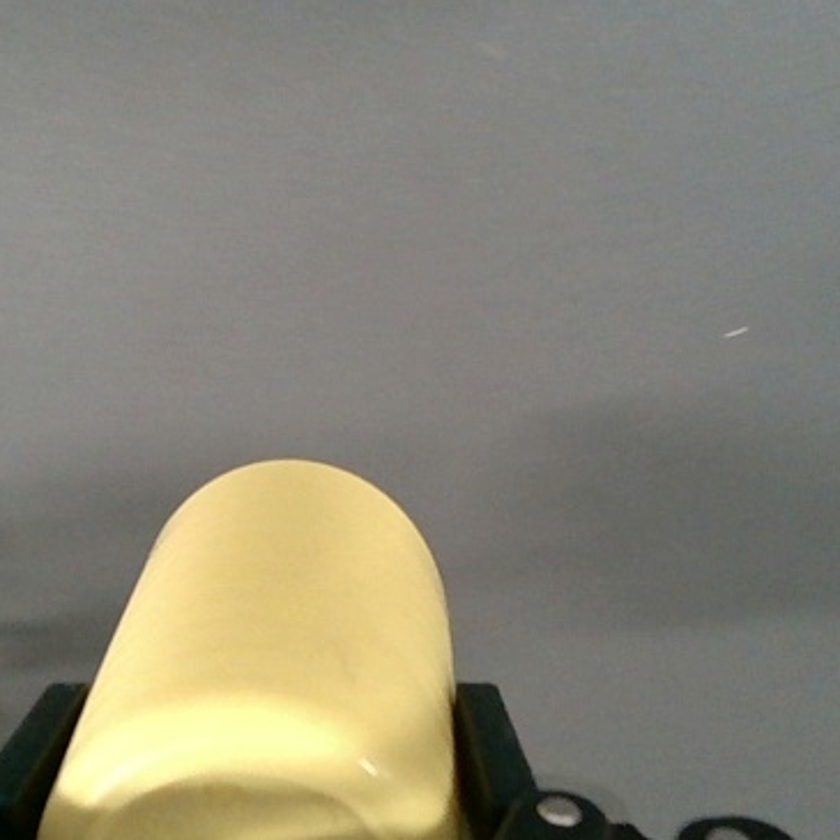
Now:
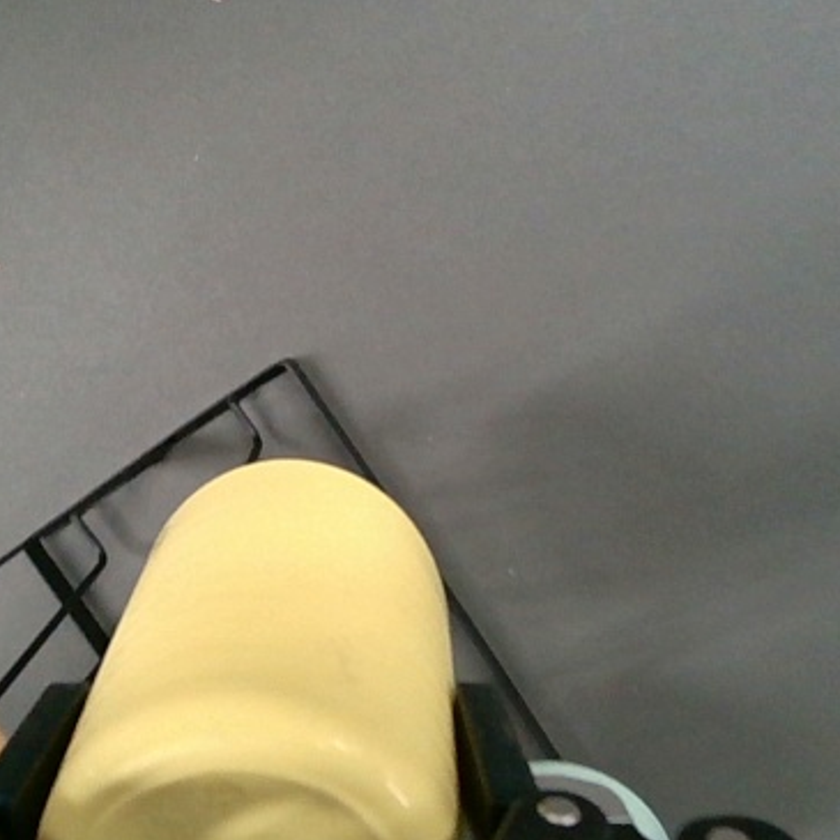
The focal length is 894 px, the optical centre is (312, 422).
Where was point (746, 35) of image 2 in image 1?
[263, 321]
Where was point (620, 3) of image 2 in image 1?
[163, 257]
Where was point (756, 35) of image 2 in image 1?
[271, 324]
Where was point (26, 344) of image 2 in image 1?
out of view
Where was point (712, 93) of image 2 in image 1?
[225, 360]
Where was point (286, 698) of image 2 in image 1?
moved
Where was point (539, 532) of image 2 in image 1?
[19, 676]
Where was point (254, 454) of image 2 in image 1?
out of view
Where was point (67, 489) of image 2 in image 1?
out of view
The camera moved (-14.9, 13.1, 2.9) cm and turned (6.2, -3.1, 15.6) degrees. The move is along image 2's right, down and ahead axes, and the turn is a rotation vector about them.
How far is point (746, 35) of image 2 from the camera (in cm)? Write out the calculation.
Match in image 1: (263, 321)
Lens distortion: small
With the camera's turn undone = (263, 321) rotated by (-6.2, 3.1, -15.6) degrees = (299, 427)
Shift in x = 299 - 746 = -447 px
Pixels from centre = 299 - 312 = -13 px
Depth = (focal length · move right - pixels from centre · move ahead) / shift = (894 · (-14.9) - (-13) · 2.9) / (-447) = (-13320.6 - (-37.7)) / (-447) = -13282.9 / (-447) = 29.7 cm
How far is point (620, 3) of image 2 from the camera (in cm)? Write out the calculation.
Match in image 1: (163, 257)
Lens distortion: small
With the camera's turn undone = (163, 257) rotated by (-6.2, 3.1, -15.6) degrees = (188, 394)
Shift in x = 188 - 620 = -432 px
Pixels from centre = 188 - 312 = -124 px
Depth = (focal length · move right - pixels from centre · move ahead) / shift = (894 · (-14.9) - (-124) · 2.9) / (-432) = (-13320.6 - (-359.6)) / (-432) = -12961 / (-432) = 30.0 cm
